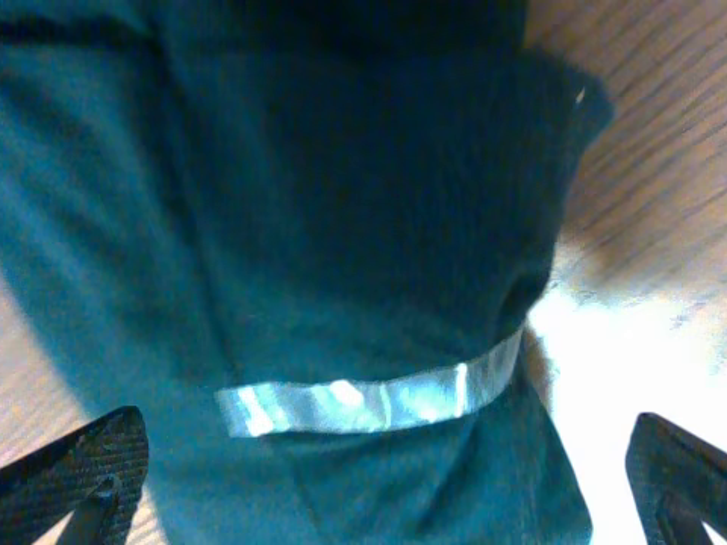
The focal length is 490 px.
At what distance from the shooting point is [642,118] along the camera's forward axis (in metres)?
0.10

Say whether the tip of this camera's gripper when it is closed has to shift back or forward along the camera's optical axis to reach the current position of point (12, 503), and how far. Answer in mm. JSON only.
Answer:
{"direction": "back", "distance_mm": 30}

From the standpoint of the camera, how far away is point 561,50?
10.0cm

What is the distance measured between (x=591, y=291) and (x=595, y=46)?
54 millimetres

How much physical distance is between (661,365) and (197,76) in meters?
0.13

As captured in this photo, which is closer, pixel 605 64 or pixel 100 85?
pixel 605 64

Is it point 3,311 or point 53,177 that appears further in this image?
point 3,311

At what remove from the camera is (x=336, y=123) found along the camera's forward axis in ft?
0.35

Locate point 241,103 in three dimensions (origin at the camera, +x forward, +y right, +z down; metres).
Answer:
(0.113, -0.028, -0.038)

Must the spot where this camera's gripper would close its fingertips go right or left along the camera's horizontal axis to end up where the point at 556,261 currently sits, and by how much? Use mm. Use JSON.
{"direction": "right", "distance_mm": 41}

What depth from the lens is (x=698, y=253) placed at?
0.345ft

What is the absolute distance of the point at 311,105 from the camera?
0.356ft

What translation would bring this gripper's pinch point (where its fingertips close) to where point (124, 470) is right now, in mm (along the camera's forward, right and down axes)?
(-4, -47, 1)

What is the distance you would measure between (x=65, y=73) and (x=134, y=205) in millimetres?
37

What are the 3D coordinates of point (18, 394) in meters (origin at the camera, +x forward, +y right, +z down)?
(0.173, -0.118, 0.042)

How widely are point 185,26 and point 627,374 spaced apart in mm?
135

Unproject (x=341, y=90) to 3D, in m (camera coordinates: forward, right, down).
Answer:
(0.107, -0.005, -0.040)

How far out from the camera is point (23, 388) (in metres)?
0.17

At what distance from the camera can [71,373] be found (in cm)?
16.0

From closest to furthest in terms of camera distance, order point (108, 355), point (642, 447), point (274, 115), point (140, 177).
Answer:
point (642, 447)
point (274, 115)
point (140, 177)
point (108, 355)

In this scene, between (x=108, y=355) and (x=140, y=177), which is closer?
(x=140, y=177)

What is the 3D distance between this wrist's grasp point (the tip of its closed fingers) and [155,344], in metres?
0.08

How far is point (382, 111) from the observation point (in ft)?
0.34

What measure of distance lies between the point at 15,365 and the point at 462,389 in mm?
152

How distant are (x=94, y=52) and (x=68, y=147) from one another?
0.03m

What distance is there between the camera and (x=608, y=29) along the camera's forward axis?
9.7cm

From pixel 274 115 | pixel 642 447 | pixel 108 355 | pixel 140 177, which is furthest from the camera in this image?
pixel 108 355
